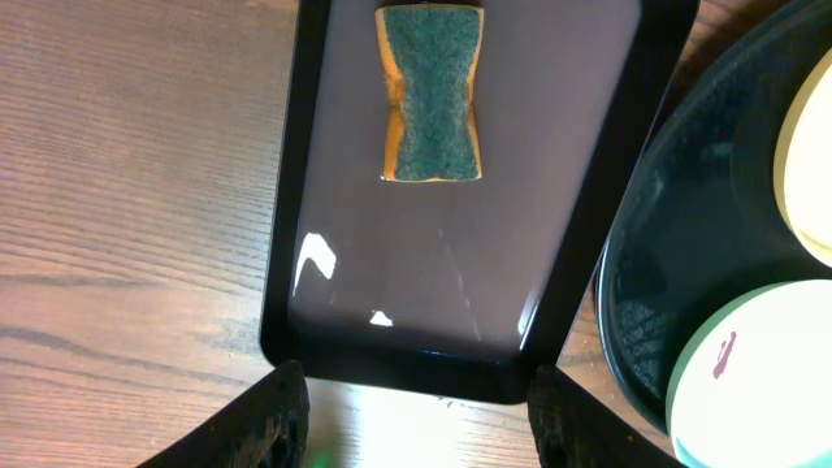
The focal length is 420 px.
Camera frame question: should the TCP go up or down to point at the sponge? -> up
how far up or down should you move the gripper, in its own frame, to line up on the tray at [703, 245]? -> down by 0.062 metres
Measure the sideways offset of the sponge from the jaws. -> right by 0.005 metres
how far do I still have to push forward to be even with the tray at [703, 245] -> 0.188 metres
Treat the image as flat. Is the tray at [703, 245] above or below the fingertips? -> above
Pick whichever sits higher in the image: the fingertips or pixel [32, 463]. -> the fingertips
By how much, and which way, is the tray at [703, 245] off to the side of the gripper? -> right by 0.198 metres
